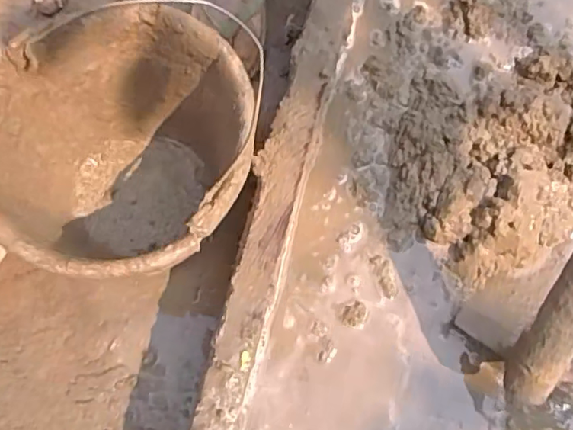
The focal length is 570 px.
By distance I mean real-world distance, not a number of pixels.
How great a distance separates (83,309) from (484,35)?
0.617 meters

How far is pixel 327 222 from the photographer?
65.8cm

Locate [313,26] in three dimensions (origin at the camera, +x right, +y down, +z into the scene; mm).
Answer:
(32, -222, 691)

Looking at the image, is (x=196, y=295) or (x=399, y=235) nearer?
(x=399, y=235)

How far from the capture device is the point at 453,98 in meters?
0.689

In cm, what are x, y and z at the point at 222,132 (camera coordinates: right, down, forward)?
(-7.9, -10.1, 71.6)

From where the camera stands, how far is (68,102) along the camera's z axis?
0.691m

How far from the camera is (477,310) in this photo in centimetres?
62.7

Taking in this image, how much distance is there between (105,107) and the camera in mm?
737

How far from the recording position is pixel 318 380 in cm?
62.0

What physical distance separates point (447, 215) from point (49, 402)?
0.543m

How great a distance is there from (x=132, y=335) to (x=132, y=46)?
0.356 meters

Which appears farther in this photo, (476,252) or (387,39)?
(387,39)

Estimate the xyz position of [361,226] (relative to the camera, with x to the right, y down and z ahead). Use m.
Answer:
(0.087, 0.014, 0.656)

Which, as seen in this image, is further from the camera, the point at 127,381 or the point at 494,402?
the point at 127,381

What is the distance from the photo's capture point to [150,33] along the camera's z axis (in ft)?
2.143

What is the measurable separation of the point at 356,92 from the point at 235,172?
8.26 inches

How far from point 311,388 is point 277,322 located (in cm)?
8.2

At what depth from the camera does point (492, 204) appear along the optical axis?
631mm

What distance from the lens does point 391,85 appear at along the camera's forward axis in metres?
0.696

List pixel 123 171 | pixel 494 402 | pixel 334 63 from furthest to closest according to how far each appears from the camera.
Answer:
pixel 123 171, pixel 334 63, pixel 494 402

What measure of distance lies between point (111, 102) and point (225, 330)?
333 mm

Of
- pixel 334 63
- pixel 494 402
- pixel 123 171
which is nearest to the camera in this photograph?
pixel 494 402
